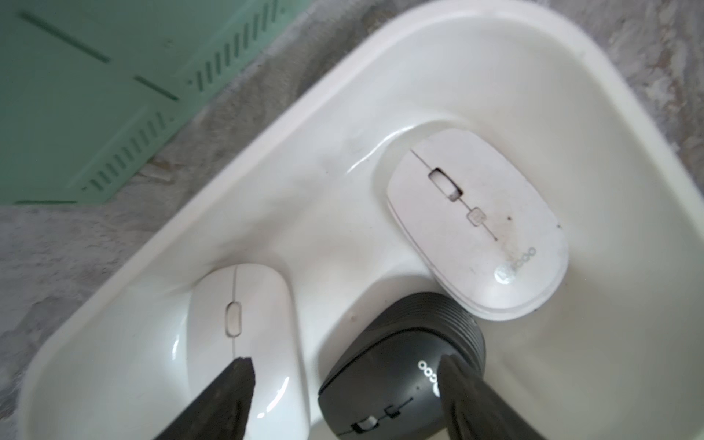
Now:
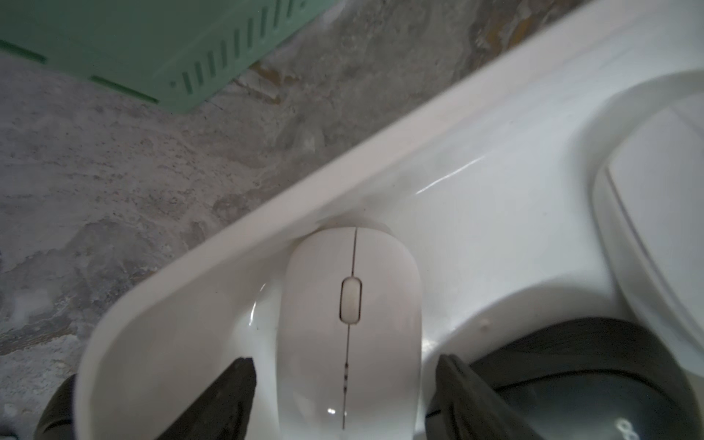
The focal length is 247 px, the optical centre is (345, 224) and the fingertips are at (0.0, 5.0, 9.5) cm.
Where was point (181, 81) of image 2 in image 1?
[91, 185]
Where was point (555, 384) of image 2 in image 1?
[382, 346]
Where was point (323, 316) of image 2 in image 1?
[215, 337]
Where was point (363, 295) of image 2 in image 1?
[242, 312]
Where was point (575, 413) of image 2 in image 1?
[395, 363]
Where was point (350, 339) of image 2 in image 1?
[235, 348]
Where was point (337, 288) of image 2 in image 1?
[223, 313]
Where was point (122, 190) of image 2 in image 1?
[61, 270]
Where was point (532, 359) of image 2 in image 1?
[372, 333]
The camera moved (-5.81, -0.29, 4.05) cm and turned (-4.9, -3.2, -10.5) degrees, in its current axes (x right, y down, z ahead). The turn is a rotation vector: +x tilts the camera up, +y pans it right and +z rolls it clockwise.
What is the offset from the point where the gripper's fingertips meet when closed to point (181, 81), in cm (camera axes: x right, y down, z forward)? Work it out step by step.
In image 1: (91, 185)
Lens distortion: small
Corrected for the turn = (91, 185) rotated by (4.9, 3.2, 10.5) degrees = (125, 122)
Disparity in x = 125 - 181 = -56 px
Pixels from centre = 125 - 345 = -220 px
Depth = (focal length × move right - pixels from centre × move ahead) / disparity = (247 × (-5.81) - (-220) × 4.05) / (-56) = (-1435.07 - (-891)) / (-56) = -544.07 / (-56) = 9.7 cm
Right of the camera ≈ -6.4 cm
Down from the camera ≈ -5.2 cm
Offset = (right, down, depth) - fingertips = (-6.4, -5.2, 9.7) - (0.0, 5.0, 9.5) = (-6.4, -10.2, 0.2) cm
Is that point where the fingertips would close? no
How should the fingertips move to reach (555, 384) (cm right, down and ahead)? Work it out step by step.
In image 1: (382, 346)
Lens distortion: small
Corrected for the turn = (382, 346) rotated by (4.9, 3.2, 10.5) degrees = (374, 327)
Disparity in x = 374 - 555 = -181 px
Pixels from centre = 374 - 345 = 29 px
Depth = (focal length × move right - pixels from centre × move ahead) / disparity = (247 × (-5.81) - 29 × 4.05) / (-181) = (-1435.07 - 117.45) / (-181) = -1552.52 / (-181) = 8.6 cm
Right of the camera ≈ 7.3 cm
Down from the camera ≈ 5.2 cm
Offset = (right, down, depth) - fingertips = (7.3, 5.2, 8.6) - (0.0, 5.0, 9.5) = (7.3, 0.2, -0.9) cm
Is that point where the fingertips would close? no
